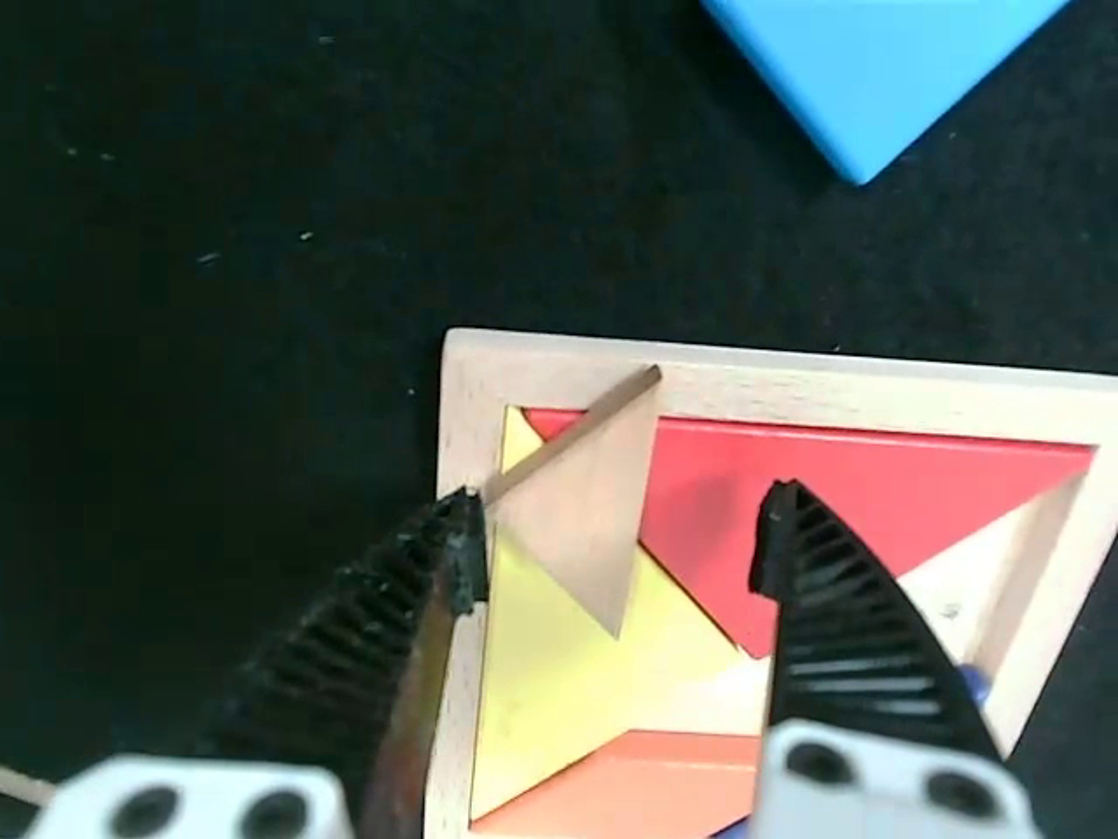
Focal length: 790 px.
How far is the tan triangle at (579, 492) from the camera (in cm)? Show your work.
Physical size ~ 2.7 cm
Edges: (487, 478), (641, 502)
Apparent size = sqrt((641 - 487)**2 + (502 - 478)**2) = 156 px
Distance = focal length * physical size / apparent size = 790 * 2.7 / 156 = 13.7 cm
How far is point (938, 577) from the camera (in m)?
0.15
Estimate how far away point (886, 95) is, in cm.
10.9
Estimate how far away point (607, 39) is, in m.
0.11
